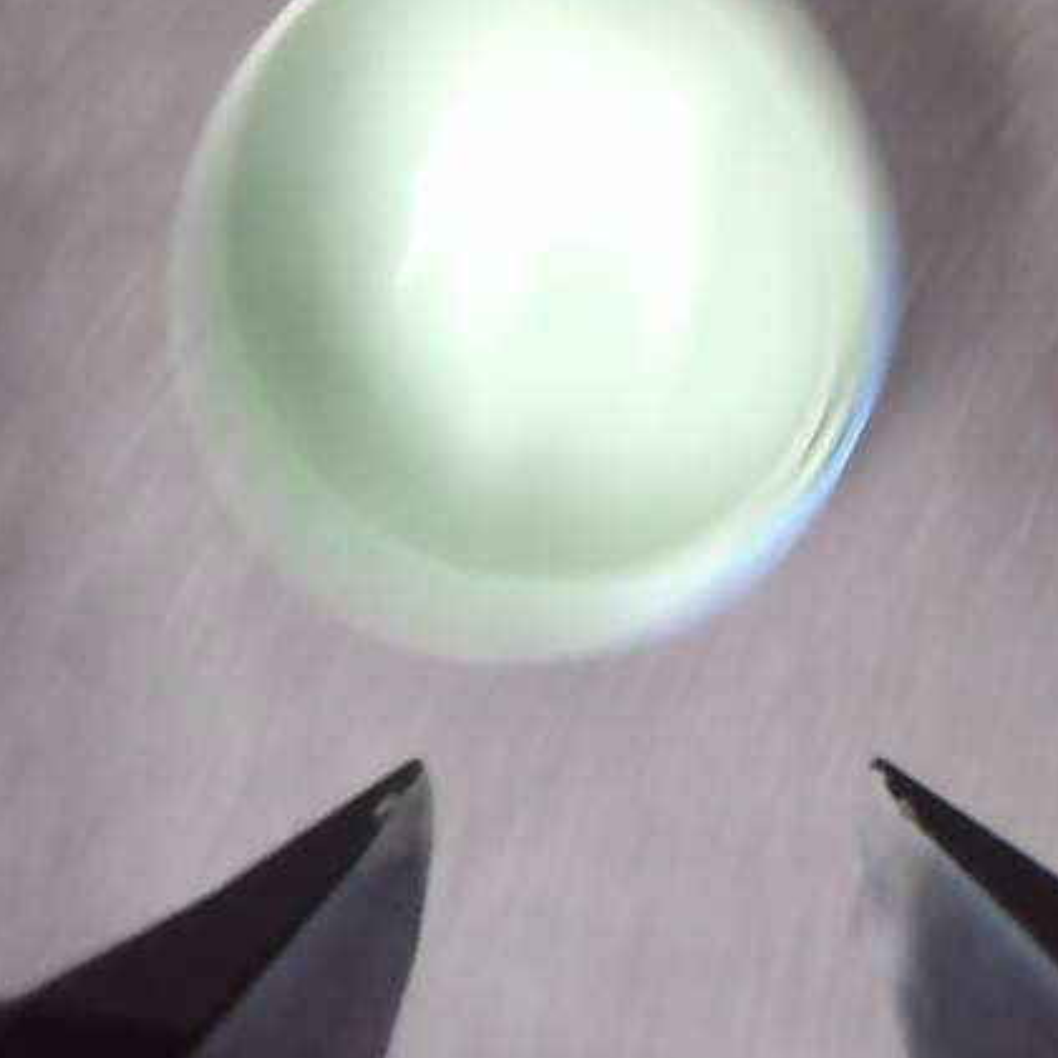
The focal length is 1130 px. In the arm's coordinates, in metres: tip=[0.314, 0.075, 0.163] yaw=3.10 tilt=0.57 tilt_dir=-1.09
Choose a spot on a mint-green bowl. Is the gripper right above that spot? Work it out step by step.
Mint-green bowl: pixel (537, 253)
Spot straight below the gripper: (831, 749)
Error right in the image ≈ -0.061 m
Error up in the image ≈ 0.114 m
Image right, in the arm's axes = (cos(yaw), sin(yaw)) = (cos(3.10), sin(3.10)) = (-0.999, 0.042)
Image up, in the arm's axes = (-sin(yaw), cos(yaw)) = (-0.042, -0.999)
Move = error right · image right + error up · image up = -0.061 · (-0.999, 0.042) + 0.114 · (-0.042, -0.999) = (0.056, -0.116) m
Target = tip + move = (0.314, 0.075) + (0.056, -0.116) = (0.370, -0.041) m
Distance to move = √(0.056² + (-0.116)²) = 0.129 m
Lined up (within 0.02 m)? 0.129 ≥ 0.02, so no
